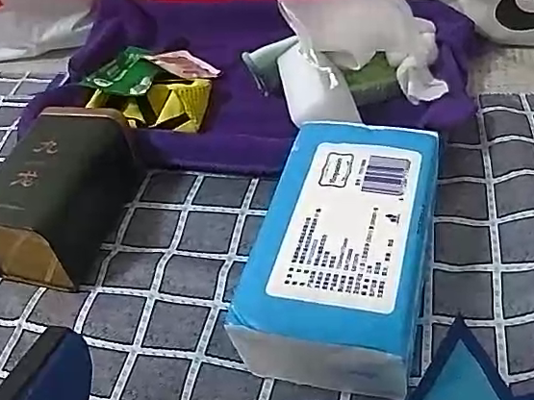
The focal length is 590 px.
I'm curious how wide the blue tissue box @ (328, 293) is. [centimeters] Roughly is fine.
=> roughly 9 centimeters
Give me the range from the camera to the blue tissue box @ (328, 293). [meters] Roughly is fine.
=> roughly 0.29 meters
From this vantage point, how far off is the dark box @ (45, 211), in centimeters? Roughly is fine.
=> roughly 33 centimeters
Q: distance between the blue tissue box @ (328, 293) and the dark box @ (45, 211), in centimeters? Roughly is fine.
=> roughly 18 centimeters
